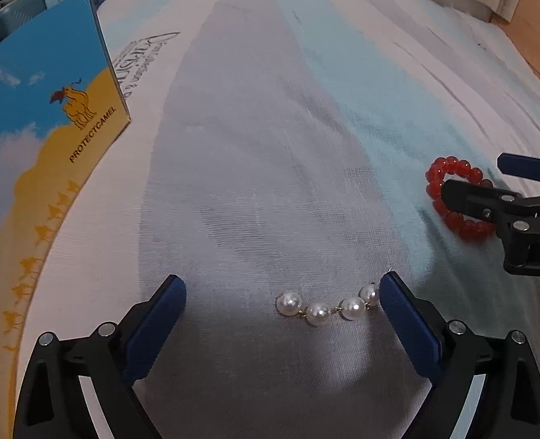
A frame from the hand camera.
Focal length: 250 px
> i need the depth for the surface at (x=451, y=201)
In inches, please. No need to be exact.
The surface at (x=451, y=201) sits about 5 in away.
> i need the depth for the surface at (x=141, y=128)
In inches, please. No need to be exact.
The surface at (x=141, y=128) sits about 7 in away.
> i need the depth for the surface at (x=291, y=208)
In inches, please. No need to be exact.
The surface at (x=291, y=208) sits about 5 in away.
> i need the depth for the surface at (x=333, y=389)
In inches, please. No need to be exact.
The surface at (x=333, y=389) sits about 4 in away.
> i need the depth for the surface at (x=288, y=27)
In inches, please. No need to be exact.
The surface at (x=288, y=27) sits about 12 in away.
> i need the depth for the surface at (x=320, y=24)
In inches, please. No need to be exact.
The surface at (x=320, y=24) sits about 13 in away.
